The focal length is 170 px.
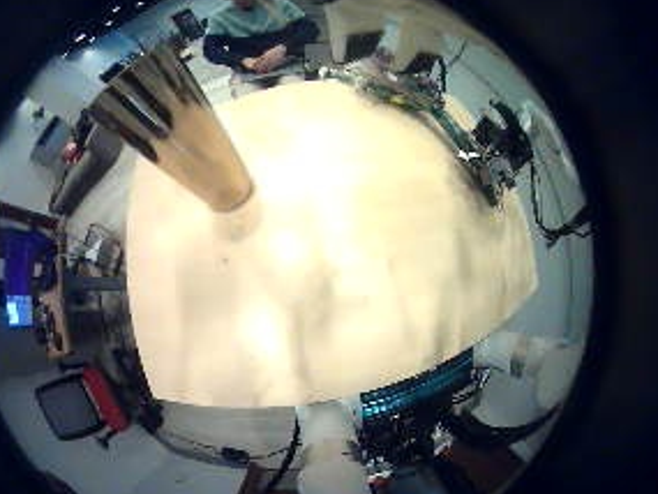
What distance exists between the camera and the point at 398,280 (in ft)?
1.001

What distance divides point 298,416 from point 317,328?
7.93 inches

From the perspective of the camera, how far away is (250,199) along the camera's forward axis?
30.2cm

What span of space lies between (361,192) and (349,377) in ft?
1.096

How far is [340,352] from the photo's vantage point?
26.5 cm

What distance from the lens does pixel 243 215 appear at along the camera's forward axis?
0.294 metres

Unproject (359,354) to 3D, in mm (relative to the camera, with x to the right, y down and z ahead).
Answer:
(61, 180, 268)

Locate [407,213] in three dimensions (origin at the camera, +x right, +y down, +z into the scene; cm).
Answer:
(15.4, -6.6, 33.7)

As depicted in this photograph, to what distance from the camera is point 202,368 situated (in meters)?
0.217

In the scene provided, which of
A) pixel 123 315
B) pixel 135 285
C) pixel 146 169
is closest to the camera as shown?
pixel 135 285

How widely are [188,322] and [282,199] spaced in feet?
0.990

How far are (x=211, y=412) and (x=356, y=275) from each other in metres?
1.458

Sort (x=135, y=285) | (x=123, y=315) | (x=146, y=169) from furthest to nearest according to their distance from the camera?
1. (x=123, y=315)
2. (x=146, y=169)
3. (x=135, y=285)

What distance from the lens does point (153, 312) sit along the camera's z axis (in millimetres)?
221

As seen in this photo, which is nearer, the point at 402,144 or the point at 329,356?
the point at 329,356

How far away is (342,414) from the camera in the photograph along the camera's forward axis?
238mm

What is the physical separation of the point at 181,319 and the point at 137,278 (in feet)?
0.549

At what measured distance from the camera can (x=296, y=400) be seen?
234mm

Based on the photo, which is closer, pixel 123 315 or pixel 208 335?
pixel 208 335

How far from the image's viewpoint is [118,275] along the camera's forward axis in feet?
2.071

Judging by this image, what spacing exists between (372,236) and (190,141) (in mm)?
300

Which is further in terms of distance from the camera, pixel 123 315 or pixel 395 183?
pixel 123 315

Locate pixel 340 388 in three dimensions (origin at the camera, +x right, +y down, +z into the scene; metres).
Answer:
(0.037, 0.246, 0.250)
